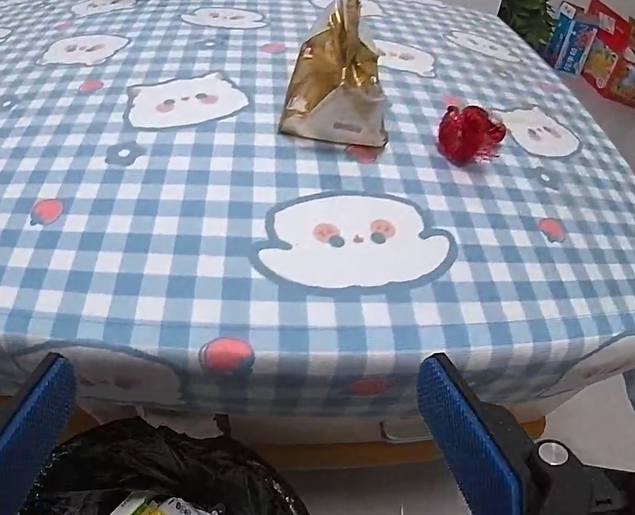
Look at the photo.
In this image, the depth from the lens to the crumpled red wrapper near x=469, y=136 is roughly 32.4 cm.
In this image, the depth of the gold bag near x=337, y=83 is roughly 28.0 cm.
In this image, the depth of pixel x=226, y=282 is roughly 23.5 cm.
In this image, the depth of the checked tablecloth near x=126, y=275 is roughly 22.7 cm.
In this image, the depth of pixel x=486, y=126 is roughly 32.9 cm.
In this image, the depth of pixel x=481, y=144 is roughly 32.4 cm.
